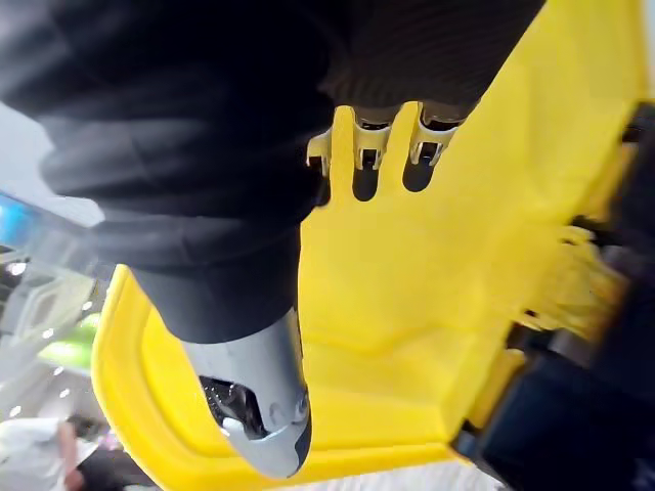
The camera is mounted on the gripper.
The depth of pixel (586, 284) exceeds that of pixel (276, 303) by 10 in.
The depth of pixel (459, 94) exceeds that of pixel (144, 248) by 1 in.
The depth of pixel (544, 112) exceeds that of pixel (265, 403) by 9 in.
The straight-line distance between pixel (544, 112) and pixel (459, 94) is 11 in.
